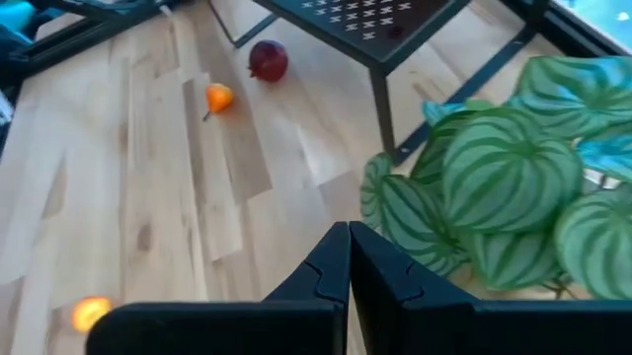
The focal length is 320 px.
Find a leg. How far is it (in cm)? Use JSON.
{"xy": [378, 78], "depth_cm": 20.4}
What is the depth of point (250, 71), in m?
0.433
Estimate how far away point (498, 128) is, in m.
0.144
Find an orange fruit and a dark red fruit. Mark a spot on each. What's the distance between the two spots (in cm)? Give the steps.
Orange fruit: pixel (218, 92), depth ≈ 39.1 cm
Dark red fruit: pixel (269, 54), depth ≈ 38.2 cm
Offset across the image ≈ 7.6 cm
Depth offset = 39.1 - 38.2 = 0.9 cm
Straight-line distance = sqrt(offset across the image^2 + depth offset^2) = sqrt(7.6^2 + 0.9^2) = 7.7 cm
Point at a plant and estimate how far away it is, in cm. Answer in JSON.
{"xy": [490, 208], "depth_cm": 14.9}
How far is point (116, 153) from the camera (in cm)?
42.7
